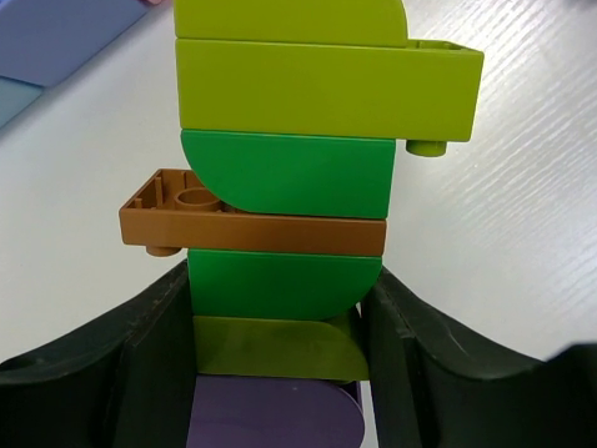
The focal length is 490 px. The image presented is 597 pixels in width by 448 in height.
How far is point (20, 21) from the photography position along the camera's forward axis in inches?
8.08

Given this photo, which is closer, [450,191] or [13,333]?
[450,191]

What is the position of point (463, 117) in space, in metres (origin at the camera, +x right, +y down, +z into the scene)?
(0.035, -0.022, 0.101)

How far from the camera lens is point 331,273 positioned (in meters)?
0.12

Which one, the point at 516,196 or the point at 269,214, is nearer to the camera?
the point at 269,214

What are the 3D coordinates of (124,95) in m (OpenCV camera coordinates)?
(-0.094, -0.069, 0.263)

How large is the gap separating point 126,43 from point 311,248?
0.20m

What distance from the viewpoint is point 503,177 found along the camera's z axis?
231 mm

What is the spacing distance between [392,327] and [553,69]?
18.8cm

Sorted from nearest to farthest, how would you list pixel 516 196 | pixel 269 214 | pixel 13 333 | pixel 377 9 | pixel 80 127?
1. pixel 377 9
2. pixel 269 214
3. pixel 516 196
4. pixel 80 127
5. pixel 13 333

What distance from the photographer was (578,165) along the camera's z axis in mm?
224

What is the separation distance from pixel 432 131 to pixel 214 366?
8.2 centimetres

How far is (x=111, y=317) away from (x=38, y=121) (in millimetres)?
219

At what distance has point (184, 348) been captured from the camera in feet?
0.38

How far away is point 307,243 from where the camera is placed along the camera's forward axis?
0.379ft

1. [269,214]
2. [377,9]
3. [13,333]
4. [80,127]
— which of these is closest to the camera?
[377,9]

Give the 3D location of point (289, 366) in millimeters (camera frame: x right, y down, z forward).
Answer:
(-2, 37, 130)

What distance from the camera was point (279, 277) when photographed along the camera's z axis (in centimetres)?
12.0

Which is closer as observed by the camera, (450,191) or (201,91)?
(201,91)

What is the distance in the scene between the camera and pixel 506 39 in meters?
0.22

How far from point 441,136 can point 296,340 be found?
62mm

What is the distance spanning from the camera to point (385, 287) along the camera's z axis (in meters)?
0.12

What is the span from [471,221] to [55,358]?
201 millimetres
